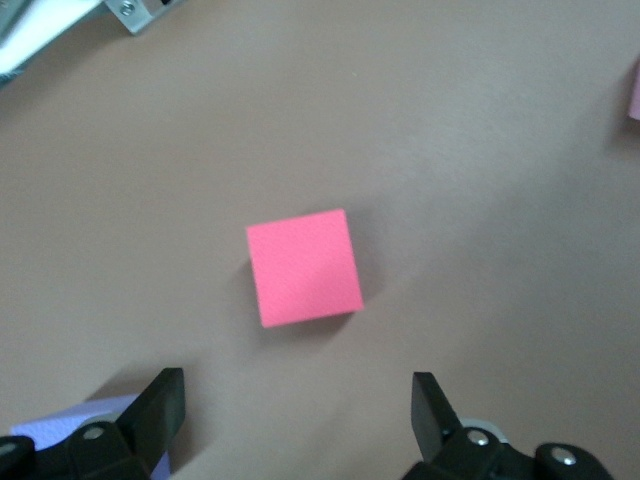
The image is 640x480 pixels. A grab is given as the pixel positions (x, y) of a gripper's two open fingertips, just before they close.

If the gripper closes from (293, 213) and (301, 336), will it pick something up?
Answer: Yes

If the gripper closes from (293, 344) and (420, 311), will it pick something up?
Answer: No

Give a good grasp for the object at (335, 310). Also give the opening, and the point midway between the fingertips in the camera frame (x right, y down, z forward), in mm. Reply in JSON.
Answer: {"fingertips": [[247, 282], [368, 260]], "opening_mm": 80, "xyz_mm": [-10, 18, 251]}

